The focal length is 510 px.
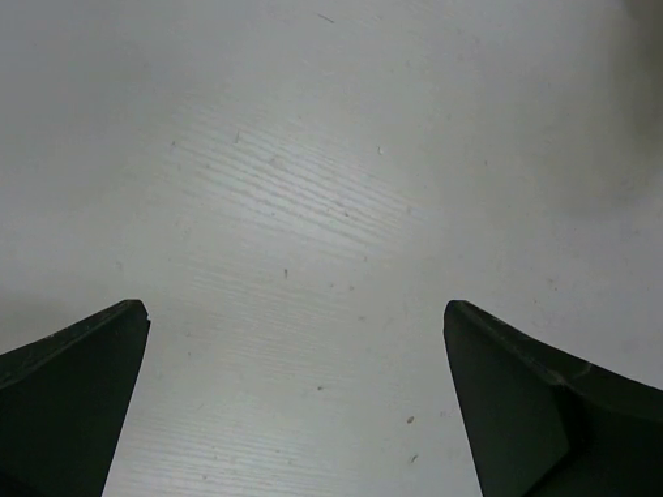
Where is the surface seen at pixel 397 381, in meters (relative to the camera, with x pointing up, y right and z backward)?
(-0.084, 0.041, -0.322)

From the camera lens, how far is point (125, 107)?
25.0 cm

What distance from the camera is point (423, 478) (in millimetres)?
334

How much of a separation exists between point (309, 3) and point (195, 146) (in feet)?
0.344

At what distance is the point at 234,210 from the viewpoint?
27.4 cm

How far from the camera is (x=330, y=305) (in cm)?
30.0

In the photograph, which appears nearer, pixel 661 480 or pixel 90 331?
pixel 661 480

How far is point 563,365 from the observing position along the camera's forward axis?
95 mm

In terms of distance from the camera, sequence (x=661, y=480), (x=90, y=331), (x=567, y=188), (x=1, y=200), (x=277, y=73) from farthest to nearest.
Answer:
(x=567, y=188)
(x=277, y=73)
(x=1, y=200)
(x=90, y=331)
(x=661, y=480)

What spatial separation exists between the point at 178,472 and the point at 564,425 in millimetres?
240

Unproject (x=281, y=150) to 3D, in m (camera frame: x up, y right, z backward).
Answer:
(0.054, -0.028, -0.283)

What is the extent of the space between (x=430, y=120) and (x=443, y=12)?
69mm

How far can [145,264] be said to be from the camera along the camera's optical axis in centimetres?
25.7

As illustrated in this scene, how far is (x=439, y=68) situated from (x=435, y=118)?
0.102 ft

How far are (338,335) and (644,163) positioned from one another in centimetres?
28.9

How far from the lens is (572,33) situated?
367 mm

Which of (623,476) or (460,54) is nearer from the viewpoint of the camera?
(623,476)

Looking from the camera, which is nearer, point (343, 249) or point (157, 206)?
point (157, 206)

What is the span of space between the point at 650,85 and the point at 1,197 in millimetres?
450

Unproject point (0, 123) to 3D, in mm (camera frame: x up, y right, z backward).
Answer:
(57, -151, -229)

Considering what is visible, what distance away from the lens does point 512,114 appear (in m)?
0.348

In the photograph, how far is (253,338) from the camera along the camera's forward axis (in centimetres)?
28.2

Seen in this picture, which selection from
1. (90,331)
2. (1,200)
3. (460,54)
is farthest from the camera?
(460,54)
